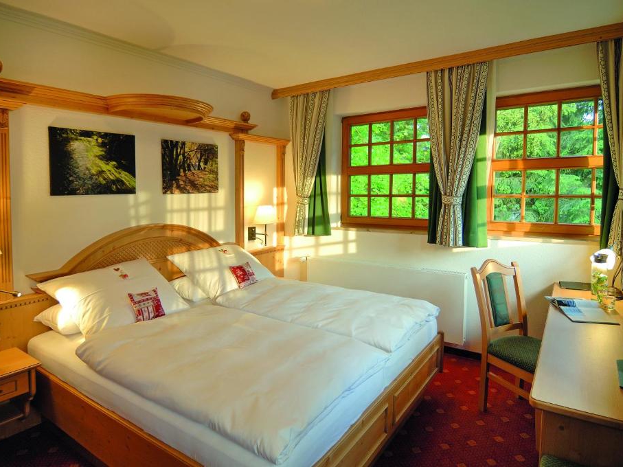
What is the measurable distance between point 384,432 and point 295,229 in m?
2.64

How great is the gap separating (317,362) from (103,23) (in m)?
2.55

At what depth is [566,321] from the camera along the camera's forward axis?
2.20 metres

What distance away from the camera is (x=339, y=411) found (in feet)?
5.92

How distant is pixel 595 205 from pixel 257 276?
108 inches

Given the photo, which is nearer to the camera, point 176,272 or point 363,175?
point 176,272

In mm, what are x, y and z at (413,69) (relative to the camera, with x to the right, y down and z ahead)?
(874, -1406, 3624)

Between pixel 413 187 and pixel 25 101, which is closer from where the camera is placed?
pixel 25 101

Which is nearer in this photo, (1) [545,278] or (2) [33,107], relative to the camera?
(2) [33,107]

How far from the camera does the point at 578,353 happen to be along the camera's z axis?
70.2 inches

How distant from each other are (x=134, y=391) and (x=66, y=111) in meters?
1.96

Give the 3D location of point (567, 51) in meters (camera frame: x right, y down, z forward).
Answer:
(1.92, -1.36, 3.18)

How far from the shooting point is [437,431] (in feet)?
8.48

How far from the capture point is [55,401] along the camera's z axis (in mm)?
2335

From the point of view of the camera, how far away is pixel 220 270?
3411 mm

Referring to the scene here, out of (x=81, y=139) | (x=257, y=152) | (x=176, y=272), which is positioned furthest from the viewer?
(x=257, y=152)

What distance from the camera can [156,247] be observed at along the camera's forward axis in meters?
3.41

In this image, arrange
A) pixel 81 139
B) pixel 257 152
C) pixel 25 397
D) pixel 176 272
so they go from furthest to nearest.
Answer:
1. pixel 257 152
2. pixel 176 272
3. pixel 81 139
4. pixel 25 397

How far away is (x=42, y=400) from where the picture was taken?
8.01 feet

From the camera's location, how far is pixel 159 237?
343 centimetres

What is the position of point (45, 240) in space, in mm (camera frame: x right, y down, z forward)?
(-1734, 47, 2764)

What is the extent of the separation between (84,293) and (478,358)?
10.2ft

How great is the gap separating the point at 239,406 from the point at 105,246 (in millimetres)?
1950
